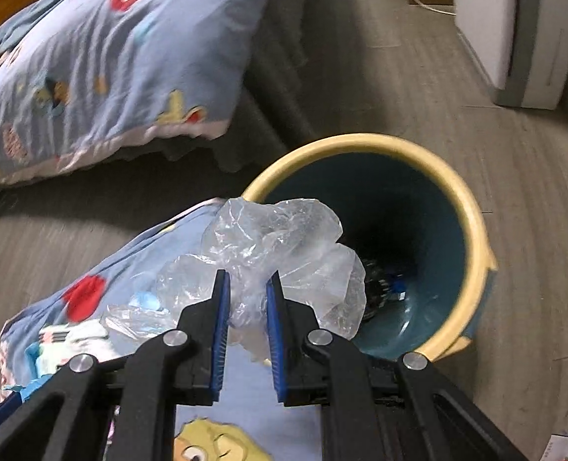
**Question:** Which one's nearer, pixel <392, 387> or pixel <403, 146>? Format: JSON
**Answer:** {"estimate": "pixel <392, 387>"}

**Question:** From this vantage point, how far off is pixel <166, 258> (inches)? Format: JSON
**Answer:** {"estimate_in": 13.8}

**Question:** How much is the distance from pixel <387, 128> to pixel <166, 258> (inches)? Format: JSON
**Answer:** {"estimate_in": 22.0}

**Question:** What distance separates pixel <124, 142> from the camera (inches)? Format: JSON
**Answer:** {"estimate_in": 16.9}

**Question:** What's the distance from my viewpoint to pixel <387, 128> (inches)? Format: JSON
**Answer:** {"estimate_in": 25.7}

